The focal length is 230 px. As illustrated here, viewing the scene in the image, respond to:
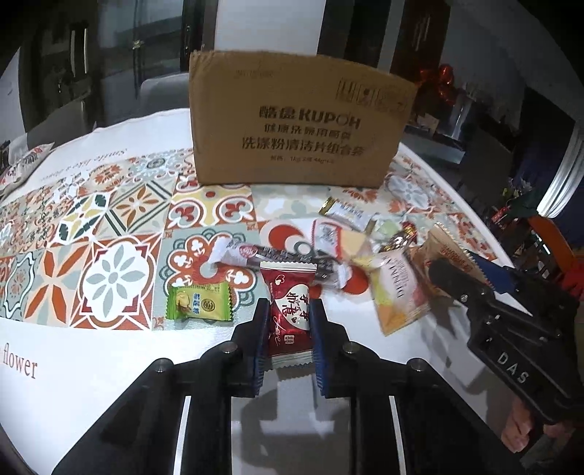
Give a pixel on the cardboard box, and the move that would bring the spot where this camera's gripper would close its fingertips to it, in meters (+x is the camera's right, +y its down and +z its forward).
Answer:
[296, 121], offset (0.007, -0.157, 0.061)

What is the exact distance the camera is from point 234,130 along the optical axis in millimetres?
191

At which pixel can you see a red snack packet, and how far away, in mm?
[290, 311], 115 mm

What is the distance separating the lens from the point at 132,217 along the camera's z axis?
0.195 meters

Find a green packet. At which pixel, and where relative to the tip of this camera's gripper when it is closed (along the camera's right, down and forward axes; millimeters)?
(199, 301), offset (-59, 0, 6)

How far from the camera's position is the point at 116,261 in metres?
0.159

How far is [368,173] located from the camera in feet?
0.834

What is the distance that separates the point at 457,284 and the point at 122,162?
44.3 centimetres

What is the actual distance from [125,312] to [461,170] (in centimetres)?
174.3

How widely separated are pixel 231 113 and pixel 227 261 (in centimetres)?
13.5

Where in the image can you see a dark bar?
(277, 258)

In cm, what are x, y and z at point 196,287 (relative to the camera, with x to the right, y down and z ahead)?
(-6.4, 2.7, 14.4)

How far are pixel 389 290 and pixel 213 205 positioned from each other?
0.597 feet

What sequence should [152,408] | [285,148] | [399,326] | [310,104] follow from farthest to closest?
[285,148] > [310,104] > [399,326] > [152,408]

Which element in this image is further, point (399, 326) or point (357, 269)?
point (357, 269)

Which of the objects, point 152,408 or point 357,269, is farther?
point 357,269

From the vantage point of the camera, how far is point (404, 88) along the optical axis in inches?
6.48

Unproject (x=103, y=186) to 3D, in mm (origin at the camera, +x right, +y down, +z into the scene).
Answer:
(-262, -87, 227)

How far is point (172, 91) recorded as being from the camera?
0.464 meters

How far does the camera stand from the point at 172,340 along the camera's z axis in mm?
128

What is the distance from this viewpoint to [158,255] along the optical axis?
17.0cm
